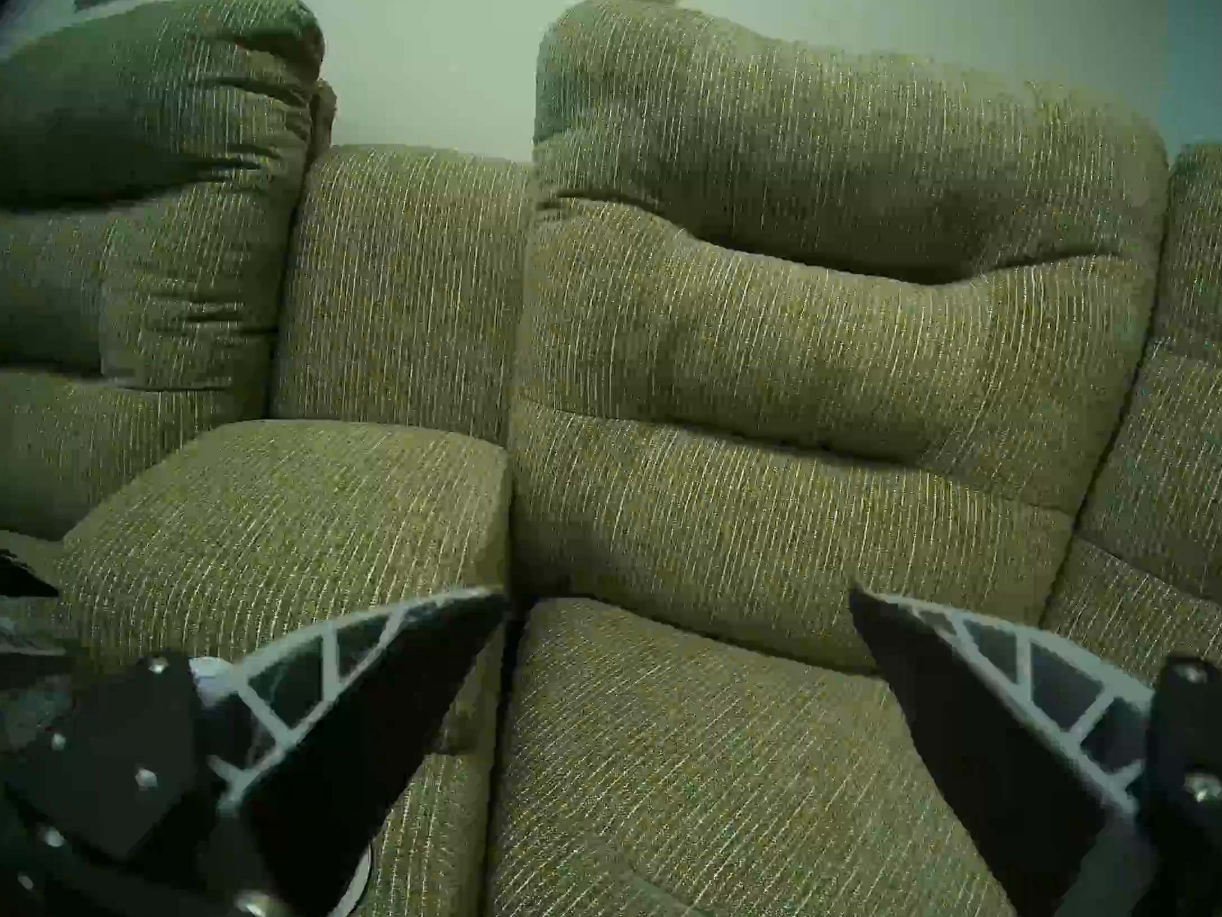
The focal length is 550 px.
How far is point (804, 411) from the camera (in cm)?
54.7
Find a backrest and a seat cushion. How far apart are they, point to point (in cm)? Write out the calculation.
Backrest: at (840, 297), depth ≈ 53.7 cm
Seat cushion: at (724, 831), depth ≈ 34.5 cm
Difference in the image plane ≈ 43.1 cm
Depth difference = 53.7 - 34.5 = 19.2 cm
Distance = √(difference in the image plane² + depth difference²) = √(43.1² + 19.2²) = 47.2 cm
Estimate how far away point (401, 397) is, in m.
0.643
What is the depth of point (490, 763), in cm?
35.3
